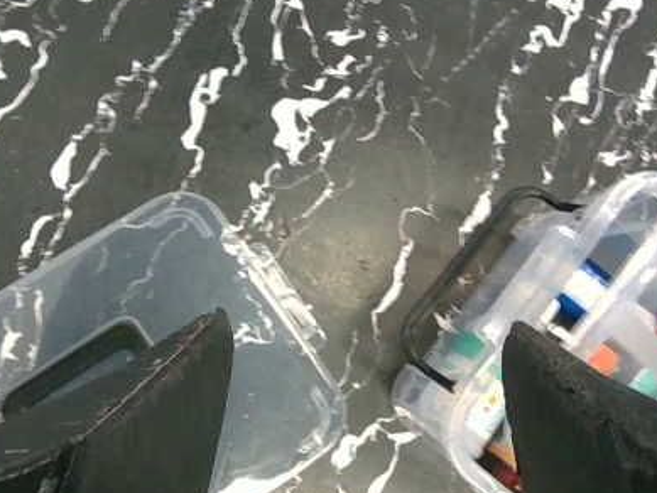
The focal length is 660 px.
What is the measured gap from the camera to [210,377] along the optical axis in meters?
0.135

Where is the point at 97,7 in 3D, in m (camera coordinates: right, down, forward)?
(-0.132, -0.136, 0.386)

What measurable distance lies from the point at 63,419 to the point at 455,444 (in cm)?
20.3

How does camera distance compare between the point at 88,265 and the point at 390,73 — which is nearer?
the point at 88,265

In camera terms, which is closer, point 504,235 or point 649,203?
point 649,203

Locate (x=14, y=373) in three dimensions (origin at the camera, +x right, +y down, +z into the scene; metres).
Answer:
(-0.167, 0.068, 0.362)

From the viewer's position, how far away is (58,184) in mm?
374

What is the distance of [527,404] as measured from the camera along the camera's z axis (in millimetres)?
121

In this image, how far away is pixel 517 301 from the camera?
28.2 cm

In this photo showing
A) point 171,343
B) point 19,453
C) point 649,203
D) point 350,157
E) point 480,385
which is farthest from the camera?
point 350,157

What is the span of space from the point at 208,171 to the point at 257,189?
3.0cm

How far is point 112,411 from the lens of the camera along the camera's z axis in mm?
92

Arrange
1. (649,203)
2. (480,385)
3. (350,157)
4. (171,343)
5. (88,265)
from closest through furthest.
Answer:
(171,343) < (480,385) < (649,203) < (88,265) < (350,157)

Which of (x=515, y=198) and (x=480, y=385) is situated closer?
(x=480, y=385)

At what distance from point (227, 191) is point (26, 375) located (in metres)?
0.146

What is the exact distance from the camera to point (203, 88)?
39.0 centimetres

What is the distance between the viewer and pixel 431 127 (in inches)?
15.97

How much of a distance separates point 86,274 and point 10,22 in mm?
147

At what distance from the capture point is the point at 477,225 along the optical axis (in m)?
0.404

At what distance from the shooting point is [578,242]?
280 mm

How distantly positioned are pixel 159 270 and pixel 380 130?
153 millimetres

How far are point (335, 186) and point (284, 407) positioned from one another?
0.431 ft

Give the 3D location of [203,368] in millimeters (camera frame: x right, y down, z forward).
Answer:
(-24, 24, 131)
